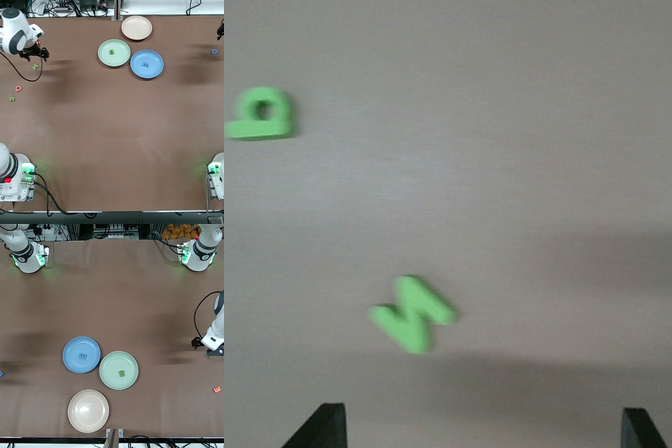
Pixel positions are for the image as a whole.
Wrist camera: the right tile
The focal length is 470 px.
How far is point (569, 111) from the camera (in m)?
0.228
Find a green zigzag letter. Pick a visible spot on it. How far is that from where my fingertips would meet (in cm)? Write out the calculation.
Where the fingertips would meet: pixel (484, 429), depth ~ 16.4 cm
Green zigzag letter: pixel (414, 313), depth ~ 23.4 cm
Ahead = object depth - fingertip depth = 23.4 - 16.4 = 7.0 cm
Right of the fingertips ~ -4.0 cm
Down from the fingertips ~ -3.2 cm
Distance = sqrt(ahead**2 + right**2 + down**2) = sqrt(7.0**2 + (-4.0)**2 + (-3.2)**2) = 8.7 cm
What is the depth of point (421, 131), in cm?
23.4
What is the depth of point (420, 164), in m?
0.236
